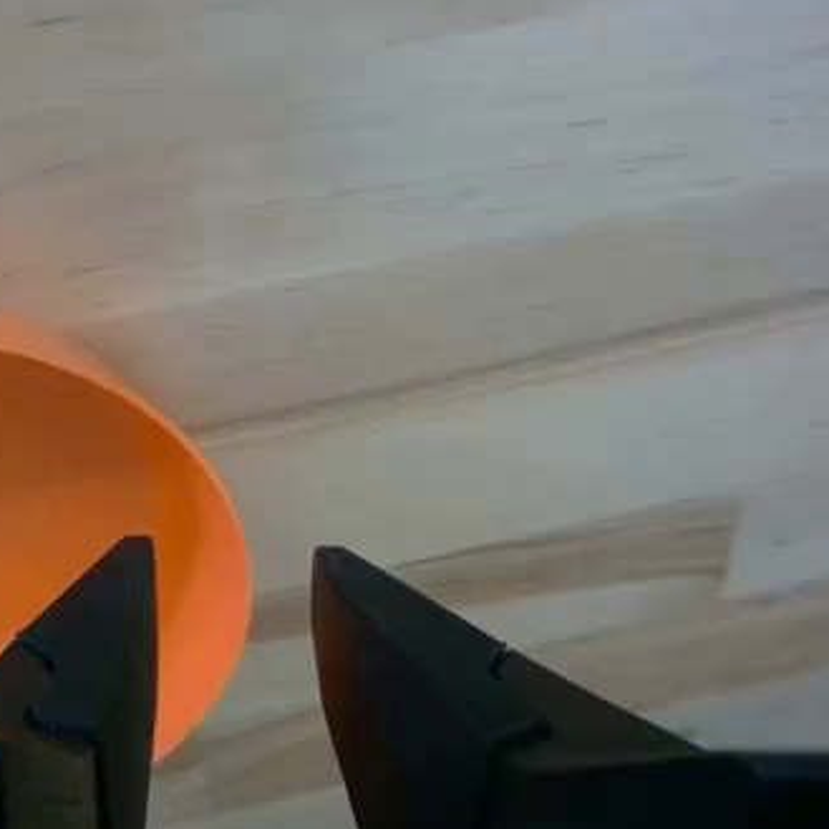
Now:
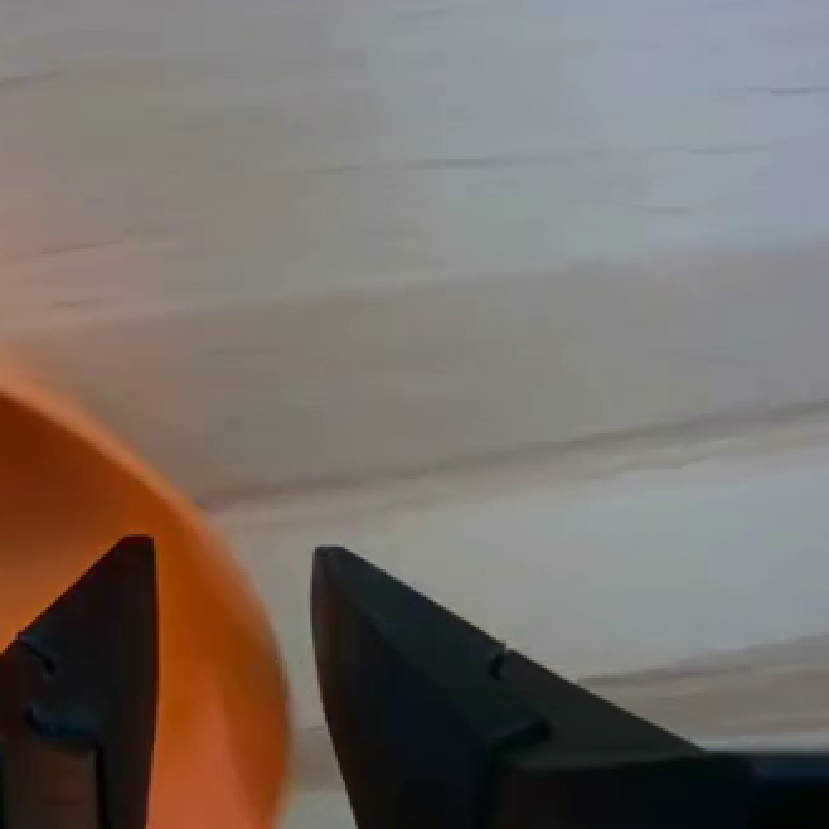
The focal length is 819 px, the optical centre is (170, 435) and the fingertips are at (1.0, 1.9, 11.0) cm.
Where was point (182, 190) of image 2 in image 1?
[177, 224]
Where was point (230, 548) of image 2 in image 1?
[223, 465]
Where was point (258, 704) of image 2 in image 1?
[243, 570]
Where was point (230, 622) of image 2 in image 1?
[219, 520]
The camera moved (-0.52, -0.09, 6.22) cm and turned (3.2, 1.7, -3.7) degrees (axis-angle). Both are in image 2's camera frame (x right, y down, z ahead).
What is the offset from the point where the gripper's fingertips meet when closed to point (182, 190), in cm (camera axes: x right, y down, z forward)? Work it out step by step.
Same point in image 1: (177, 224)
Lens distortion: small
Without the rotation = (177, 224) rotated by (-3.2, -1.7, 3.7) degrees = (165, 272)
Disparity in y = 272 - 190 = 82 px
Pixels from centre = 272 - 435 = -163 px
Depth = (focal length × move down - pixels from centre × move ahead) / disparity = (819 × (-0.09) - (-163) × 6.22) / 82 = (-73.71 - (-1013.86)) / 82 = 940.15 / 82 = 11.5 cm
Right of the camera = (x - centre x) × depth / focal length = (182 - 170) × 11.5 / 819 = 0.2 cm
Down from the camera = (y - centre y) × depth / focal length = (190 - 435) × 11.5 / 819 = -3.4 cm
Offset = (right, down, depth) - fingertips = (0.2, -3.4, 11.5) - (1.0, 1.9, 11.0) = (-0.8, -5.3, 0.5) cm
If I closed now, would that point be between the fingertips? no
